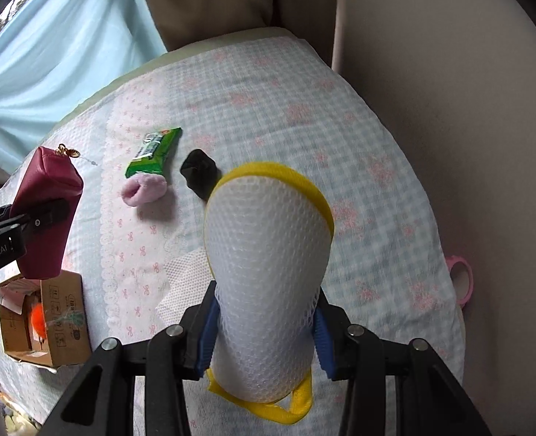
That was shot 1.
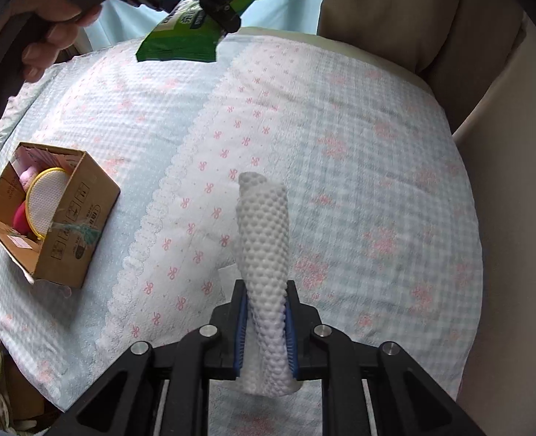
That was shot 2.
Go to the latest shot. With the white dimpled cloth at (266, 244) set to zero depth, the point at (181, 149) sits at 21.0 cm.
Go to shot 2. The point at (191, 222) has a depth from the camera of 27.3 cm.
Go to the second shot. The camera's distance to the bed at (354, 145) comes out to 32.4 cm.
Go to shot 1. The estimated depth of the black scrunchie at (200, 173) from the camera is 29.4 cm.
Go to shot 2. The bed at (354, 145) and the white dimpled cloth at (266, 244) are 28.5 cm apart.
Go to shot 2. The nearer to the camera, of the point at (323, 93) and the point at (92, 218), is the point at (92, 218).
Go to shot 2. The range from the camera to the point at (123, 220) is 27.0 cm.
